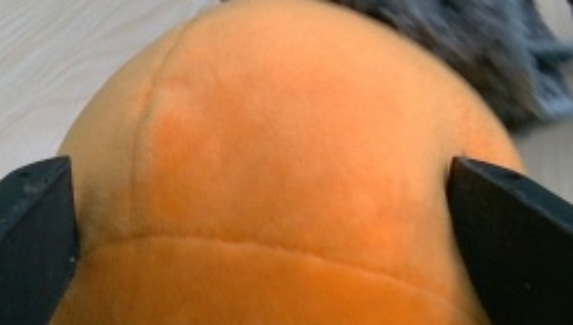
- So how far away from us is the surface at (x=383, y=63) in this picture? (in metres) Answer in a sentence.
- From the lens, the surface at (x=383, y=63) is about 0.098 metres away.
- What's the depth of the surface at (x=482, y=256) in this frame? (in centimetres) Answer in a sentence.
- In camera coordinates, the surface at (x=482, y=256) has a depth of 8.9 centimetres.
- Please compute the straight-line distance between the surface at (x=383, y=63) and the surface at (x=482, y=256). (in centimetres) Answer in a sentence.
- The distance separating the surface at (x=383, y=63) and the surface at (x=482, y=256) is roughly 3.9 centimetres.
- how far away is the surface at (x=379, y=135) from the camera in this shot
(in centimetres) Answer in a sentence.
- The surface at (x=379, y=135) appears at a camera distance of 9.0 centimetres.
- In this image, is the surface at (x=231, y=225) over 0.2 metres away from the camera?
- No.
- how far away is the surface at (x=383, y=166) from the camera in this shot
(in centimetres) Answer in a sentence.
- In camera coordinates, the surface at (x=383, y=166) has a depth of 8.9 centimetres.
